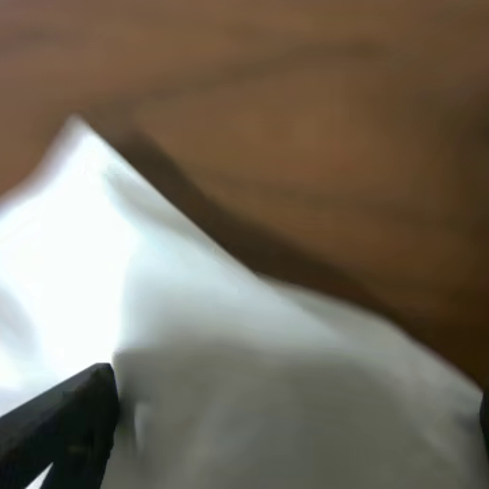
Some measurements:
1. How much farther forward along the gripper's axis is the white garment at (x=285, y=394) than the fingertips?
0.8 cm from the fingertips.
